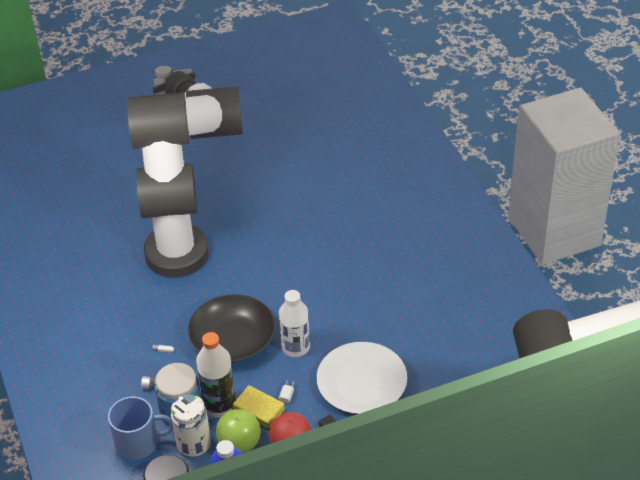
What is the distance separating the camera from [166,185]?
2734mm

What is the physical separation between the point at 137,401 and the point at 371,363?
0.472 m

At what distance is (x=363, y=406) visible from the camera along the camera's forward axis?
2617 mm

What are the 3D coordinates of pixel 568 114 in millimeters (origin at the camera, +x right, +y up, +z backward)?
(673, 340, -3661)

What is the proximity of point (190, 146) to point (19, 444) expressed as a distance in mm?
946

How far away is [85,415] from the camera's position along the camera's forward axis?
2.634m

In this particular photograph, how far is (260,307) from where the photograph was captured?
109.39 inches

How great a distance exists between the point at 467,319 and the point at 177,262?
0.621 metres

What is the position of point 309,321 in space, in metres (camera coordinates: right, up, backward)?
(-0.022, -0.168, -2.783)

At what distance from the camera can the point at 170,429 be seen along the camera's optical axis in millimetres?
2558

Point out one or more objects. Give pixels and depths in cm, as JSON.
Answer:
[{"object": "mug", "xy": [135, 427], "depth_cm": 260.6}, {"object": "bottle", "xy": [294, 325], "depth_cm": 264.8}]

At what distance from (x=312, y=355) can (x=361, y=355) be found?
10.0cm

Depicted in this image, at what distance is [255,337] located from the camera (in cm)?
275.2

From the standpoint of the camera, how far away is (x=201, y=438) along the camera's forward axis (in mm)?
2523

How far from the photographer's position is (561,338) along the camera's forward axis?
2166 mm

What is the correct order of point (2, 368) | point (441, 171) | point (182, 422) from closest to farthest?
point (182, 422) < point (2, 368) < point (441, 171)

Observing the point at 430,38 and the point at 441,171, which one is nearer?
the point at 441,171
